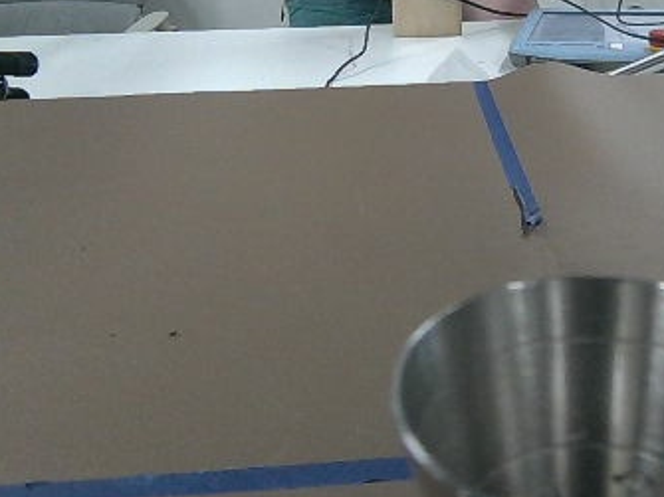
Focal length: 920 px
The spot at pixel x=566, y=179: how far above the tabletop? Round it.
Approximately 0 cm
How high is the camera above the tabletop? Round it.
Approximately 18 cm
